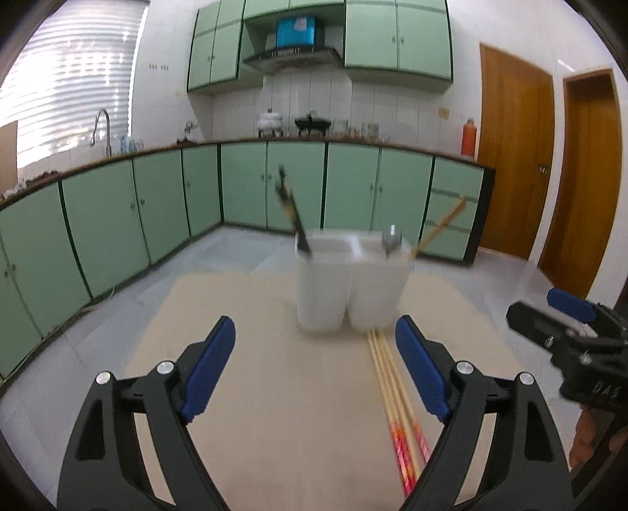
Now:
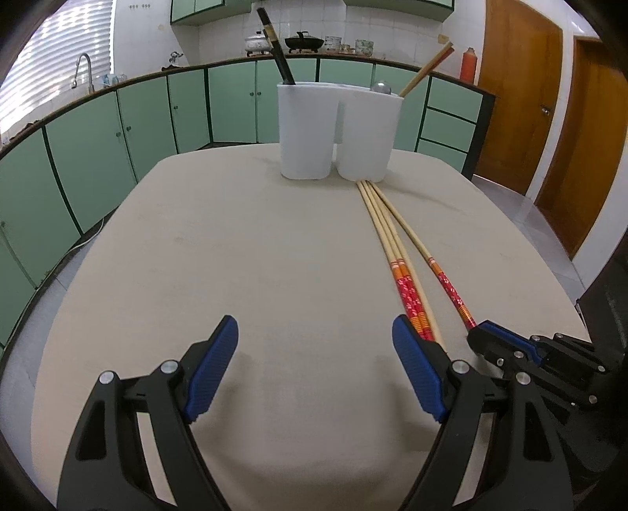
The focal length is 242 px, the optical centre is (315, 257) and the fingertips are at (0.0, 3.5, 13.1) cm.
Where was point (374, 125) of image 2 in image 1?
[382, 289]
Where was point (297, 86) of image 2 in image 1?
[314, 262]
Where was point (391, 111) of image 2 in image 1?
[399, 275]
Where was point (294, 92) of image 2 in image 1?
[312, 267]
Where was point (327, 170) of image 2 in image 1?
[339, 322]
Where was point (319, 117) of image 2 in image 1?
[333, 286]
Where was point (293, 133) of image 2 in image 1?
[308, 299]
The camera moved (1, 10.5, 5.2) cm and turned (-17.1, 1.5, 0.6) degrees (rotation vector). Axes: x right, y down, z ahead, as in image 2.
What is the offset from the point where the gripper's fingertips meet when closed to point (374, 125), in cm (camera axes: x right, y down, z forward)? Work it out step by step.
Match in image 1: (382, 289)
Lens distortion: too large to triangulate
Estimated depth ≈ 24.8 cm
Right of the camera ≈ 6.9 cm
Down from the camera ≈ -15.5 cm
From the fingertips = (right, down, depth) - fingertips = (6.9, -15.5, 24.8) - (0.0, 3.5, 13.1) = (6.9, -19.0, 11.7) cm
Between the fingers? no
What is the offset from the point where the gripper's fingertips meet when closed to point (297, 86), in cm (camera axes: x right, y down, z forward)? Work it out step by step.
Match in image 1: (314, 262)
Lens distortion: too large to triangulate
Estimated depth ≈ 20.8 cm
Right of the camera ≈ -1.9 cm
Down from the camera ≈ -18.1 cm
From the fingertips = (right, down, depth) - fingertips = (-1.9, -18.1, 20.8) - (0.0, 3.5, 13.1) = (-1.9, -21.6, 7.7) cm
Between the fingers? no
